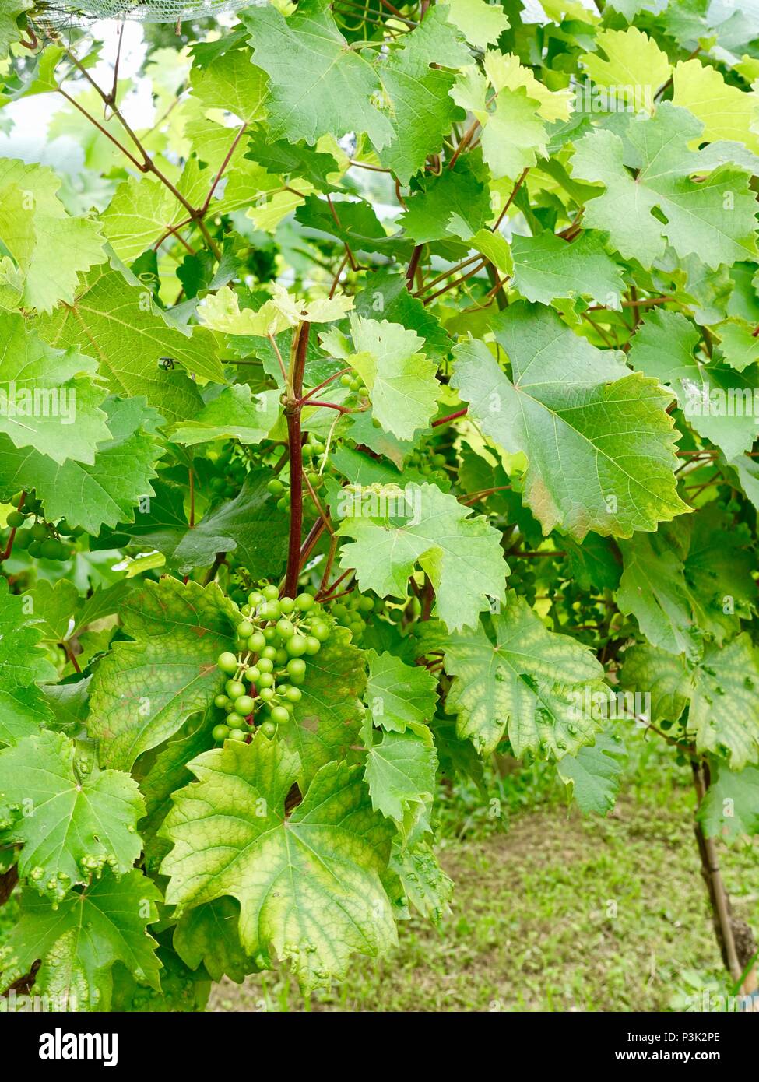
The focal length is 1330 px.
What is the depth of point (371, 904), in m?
0.69
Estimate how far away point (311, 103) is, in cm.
75.3
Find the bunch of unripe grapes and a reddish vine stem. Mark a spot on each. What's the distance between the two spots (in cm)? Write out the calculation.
Bunch of unripe grapes: pixel (268, 662), depth ≈ 71.1 cm
Reddish vine stem: pixel (295, 454), depth ≈ 71.1 cm
Difference across the image ≈ 11.3 cm
Depth difference = 71.1 - 71.1 = 0.0 cm
Straight-line distance = sqrt(difference across the image^2 + depth difference^2) = sqrt(11.3^2 + 0.0^2) = 11.3 cm
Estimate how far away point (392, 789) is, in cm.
70.6
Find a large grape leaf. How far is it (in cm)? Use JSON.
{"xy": [282, 857], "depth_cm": 70.2}
